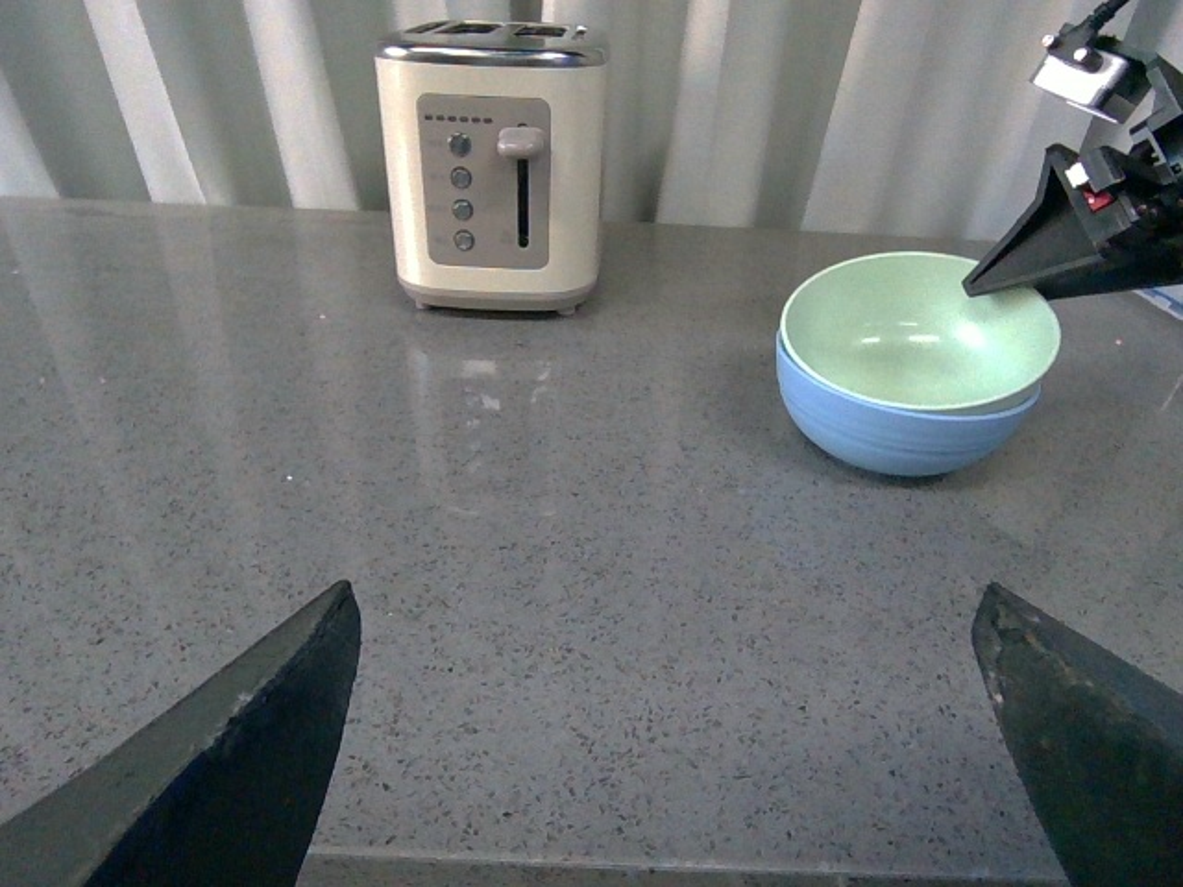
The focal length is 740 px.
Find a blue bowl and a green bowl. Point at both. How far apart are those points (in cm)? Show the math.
Blue bowl: at (880, 438), depth ≈ 35.3 cm
Green bowl: at (884, 328), depth ≈ 43.9 cm
Difference across the image ≈ 7.7 cm
Depth difference = 43.9 - 35.3 = 8.6 cm
Straight-line distance = √(difference across the image² + depth difference²) = √(7.7² + 8.6²) = 11.5 cm
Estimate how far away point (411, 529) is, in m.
0.345
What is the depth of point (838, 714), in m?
0.267
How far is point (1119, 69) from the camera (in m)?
0.315
